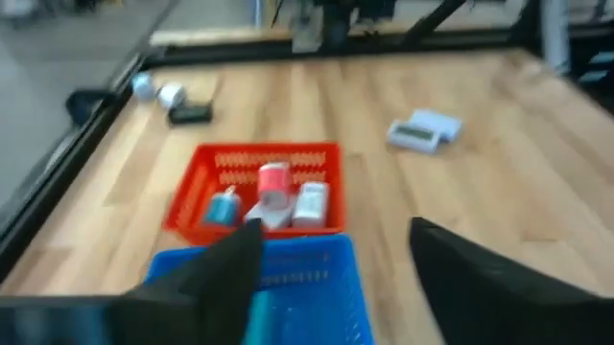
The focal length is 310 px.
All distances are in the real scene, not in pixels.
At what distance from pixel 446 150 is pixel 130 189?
39.0cm

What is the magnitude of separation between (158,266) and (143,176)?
0.19 m

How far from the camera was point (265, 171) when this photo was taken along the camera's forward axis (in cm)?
30.0

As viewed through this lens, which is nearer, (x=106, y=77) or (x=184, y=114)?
(x=184, y=114)

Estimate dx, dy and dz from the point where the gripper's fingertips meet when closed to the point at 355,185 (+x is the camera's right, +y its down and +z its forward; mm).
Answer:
(42, -7, 247)

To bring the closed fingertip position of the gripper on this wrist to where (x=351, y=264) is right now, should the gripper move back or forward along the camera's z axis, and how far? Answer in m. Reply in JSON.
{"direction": "forward", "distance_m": 0.114}

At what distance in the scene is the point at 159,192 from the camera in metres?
0.36

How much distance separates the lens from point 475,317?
7.1 cm

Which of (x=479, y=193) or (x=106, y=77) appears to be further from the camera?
(x=106, y=77)

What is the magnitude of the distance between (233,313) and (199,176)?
0.26m

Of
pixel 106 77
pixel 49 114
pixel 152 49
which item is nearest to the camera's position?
pixel 152 49

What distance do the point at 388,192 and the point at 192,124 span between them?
29.6 centimetres

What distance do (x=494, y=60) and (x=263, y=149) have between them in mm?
490

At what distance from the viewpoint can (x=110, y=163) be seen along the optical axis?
1.310ft

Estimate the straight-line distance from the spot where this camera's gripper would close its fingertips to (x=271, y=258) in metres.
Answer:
0.15

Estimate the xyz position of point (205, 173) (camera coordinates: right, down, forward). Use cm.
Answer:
(-11.0, -0.1, 33.0)

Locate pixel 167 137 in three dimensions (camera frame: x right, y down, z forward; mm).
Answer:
(-200, -53, 434)

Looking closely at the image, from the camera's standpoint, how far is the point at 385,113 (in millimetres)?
458

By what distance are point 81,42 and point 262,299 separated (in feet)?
11.42

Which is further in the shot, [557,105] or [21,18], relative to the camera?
[21,18]

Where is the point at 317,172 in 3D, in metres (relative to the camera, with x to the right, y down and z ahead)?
(0.008, -0.003, 0.336)

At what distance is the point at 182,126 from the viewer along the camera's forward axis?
1.483ft

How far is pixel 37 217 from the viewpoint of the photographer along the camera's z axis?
1.075ft

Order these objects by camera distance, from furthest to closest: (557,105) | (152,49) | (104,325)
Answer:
(152,49)
(557,105)
(104,325)

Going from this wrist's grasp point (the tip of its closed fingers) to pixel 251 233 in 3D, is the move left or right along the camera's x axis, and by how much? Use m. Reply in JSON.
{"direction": "left", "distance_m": 0.027}

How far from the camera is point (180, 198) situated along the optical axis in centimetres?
28.4

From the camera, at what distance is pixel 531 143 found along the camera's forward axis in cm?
39.9
